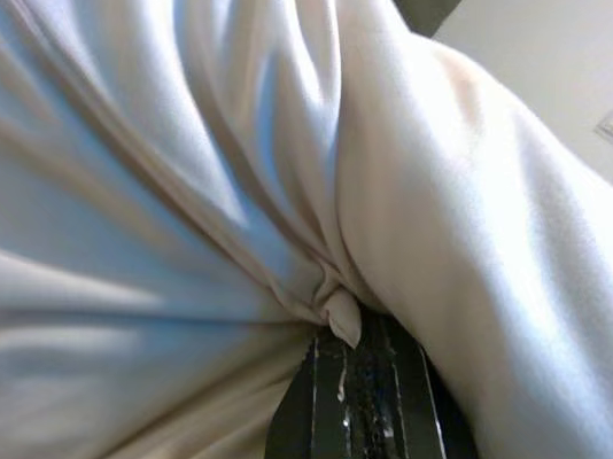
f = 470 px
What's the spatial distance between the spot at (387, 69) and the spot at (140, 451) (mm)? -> 87 mm
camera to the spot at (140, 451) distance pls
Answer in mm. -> 92 mm
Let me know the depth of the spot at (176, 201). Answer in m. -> 0.08 m
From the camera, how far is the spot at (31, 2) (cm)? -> 7 cm
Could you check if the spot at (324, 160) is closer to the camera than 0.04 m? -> no
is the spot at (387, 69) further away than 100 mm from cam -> no
